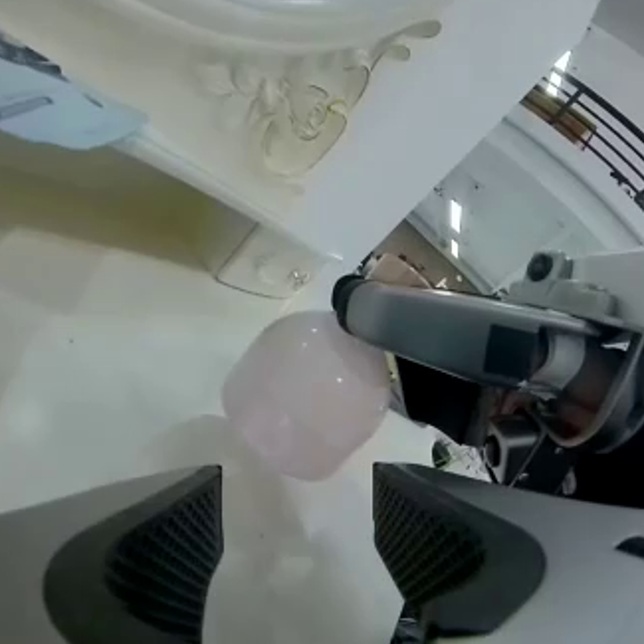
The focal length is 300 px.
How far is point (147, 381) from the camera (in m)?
0.149
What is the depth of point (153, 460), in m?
0.120
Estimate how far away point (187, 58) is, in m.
0.189
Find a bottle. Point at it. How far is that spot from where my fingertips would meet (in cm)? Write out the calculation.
Where the fingertips would meet: pixel (328, 453), depth ≈ 11.0 cm
Bottle: pixel (308, 393), depth ≈ 11.4 cm
Ahead = object depth − fingertip depth = 11.4 − 11.0 = 0.4 cm
Right of the fingertips ≈ -0.8 cm
Down from the fingertips ≈ -2.4 cm
Straight-line distance = √(ahead² + right² + down²) = √(0.4² + (-0.8)² + (-2.4)²) = 2.6 cm
